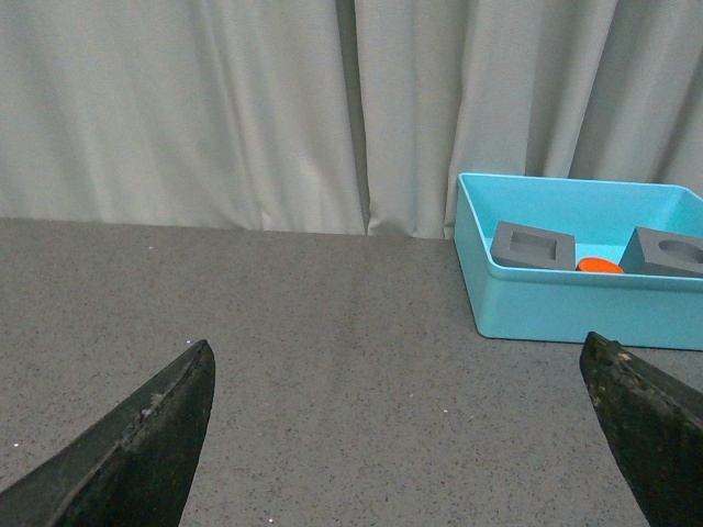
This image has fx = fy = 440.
What's the camera's distance to the blue box at (531, 304)? Answer in centimeters. A rough figure will do.
Looks like 45 centimeters.

Check: the blue box at (531, 304) lies to the left of the end effector? (yes/no)
No

